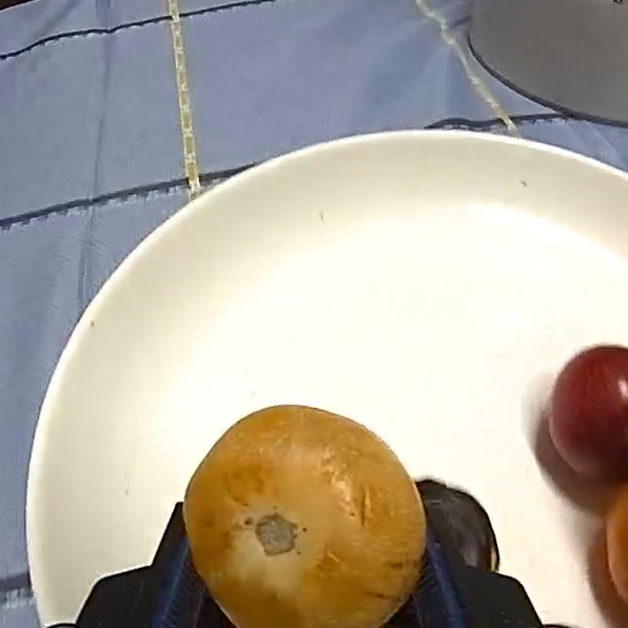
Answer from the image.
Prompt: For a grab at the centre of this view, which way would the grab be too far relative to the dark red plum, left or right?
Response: Left

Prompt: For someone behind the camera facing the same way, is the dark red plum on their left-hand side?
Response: No

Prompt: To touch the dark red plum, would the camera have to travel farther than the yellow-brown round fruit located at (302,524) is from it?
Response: Yes

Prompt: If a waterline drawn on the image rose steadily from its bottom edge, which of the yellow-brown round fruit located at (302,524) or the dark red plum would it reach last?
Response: The dark red plum

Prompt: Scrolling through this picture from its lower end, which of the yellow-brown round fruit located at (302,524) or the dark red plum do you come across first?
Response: The yellow-brown round fruit

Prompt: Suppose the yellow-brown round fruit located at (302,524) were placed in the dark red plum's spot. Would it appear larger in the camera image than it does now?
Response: No

